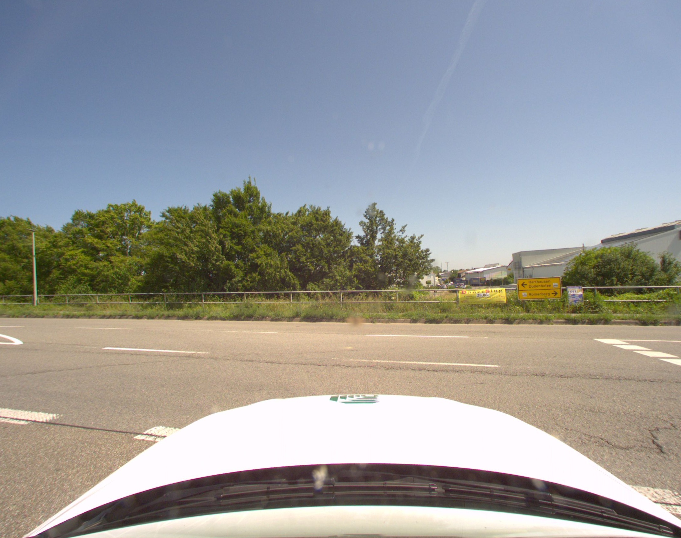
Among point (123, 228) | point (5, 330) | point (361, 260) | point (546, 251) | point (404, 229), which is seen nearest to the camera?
point (5, 330)

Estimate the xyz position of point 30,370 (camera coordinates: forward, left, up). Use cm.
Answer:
(577, 582, -190)

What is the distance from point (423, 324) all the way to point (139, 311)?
18178mm

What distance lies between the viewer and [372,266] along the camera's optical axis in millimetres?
18209

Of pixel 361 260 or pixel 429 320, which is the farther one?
pixel 361 260

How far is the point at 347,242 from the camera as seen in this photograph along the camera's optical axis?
1972 centimetres

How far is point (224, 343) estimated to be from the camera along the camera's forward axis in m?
8.21

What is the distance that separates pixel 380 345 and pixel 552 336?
4.89 m

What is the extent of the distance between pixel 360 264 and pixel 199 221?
10862mm

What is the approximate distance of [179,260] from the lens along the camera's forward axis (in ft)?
71.8

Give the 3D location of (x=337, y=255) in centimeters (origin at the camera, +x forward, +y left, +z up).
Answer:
(2047, 15, 90)

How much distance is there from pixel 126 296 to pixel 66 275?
953 centimetres

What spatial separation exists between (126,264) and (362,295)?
17.3 metres

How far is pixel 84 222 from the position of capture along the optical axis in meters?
27.4

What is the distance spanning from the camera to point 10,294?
27.2 m

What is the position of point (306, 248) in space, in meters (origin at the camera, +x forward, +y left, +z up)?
(22.29, 2.50, 1.46)

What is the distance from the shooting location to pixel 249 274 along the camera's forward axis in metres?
20.1

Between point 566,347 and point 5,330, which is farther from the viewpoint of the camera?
point 5,330

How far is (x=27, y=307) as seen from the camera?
23627mm

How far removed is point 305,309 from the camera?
13.9 metres

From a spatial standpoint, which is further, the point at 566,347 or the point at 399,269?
the point at 399,269

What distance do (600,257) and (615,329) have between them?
18.9 m

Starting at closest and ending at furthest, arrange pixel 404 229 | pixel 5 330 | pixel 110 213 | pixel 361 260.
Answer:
pixel 5 330 < pixel 361 260 < pixel 404 229 < pixel 110 213
